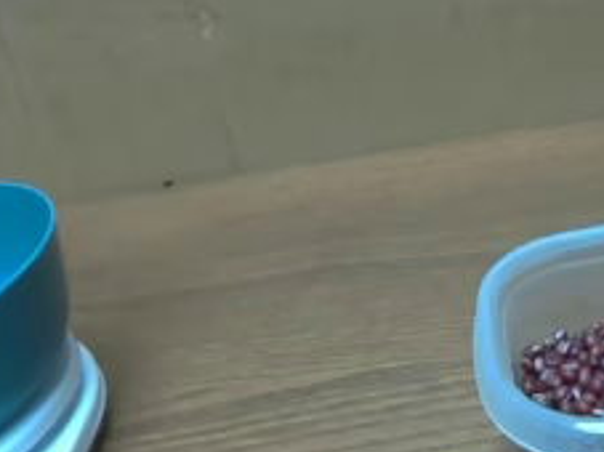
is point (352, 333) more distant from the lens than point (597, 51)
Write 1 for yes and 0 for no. 0
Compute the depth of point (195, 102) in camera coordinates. 63.8 cm
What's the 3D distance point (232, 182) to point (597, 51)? 27.9 cm
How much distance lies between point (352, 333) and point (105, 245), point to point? 22.8 cm
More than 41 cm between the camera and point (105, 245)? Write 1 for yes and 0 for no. 1
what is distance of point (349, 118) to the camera 62.7 cm
